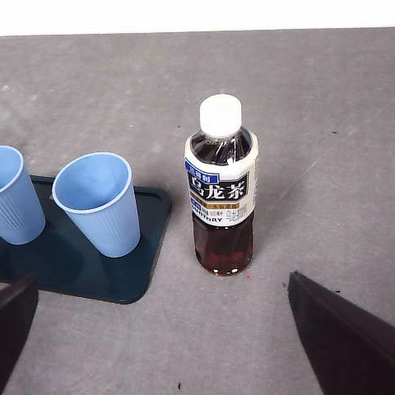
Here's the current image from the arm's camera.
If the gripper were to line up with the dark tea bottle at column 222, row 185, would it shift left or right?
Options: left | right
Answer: right
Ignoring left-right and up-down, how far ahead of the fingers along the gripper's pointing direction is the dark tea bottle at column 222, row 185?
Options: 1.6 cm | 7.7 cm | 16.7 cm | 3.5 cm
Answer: 16.7 cm
